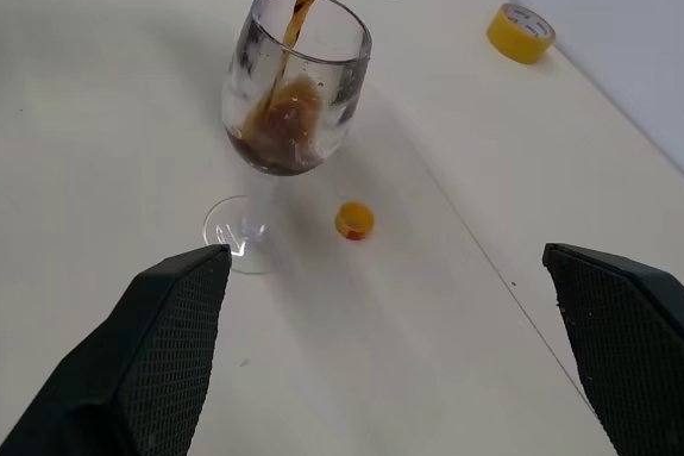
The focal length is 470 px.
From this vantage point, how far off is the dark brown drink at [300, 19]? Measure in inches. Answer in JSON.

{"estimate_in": 9.4}

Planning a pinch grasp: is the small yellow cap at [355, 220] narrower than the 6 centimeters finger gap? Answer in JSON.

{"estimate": true}

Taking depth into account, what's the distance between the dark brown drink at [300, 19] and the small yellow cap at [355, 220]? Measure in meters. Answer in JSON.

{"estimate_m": 0.172}

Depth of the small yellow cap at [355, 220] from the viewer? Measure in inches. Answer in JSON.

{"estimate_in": 14.6}

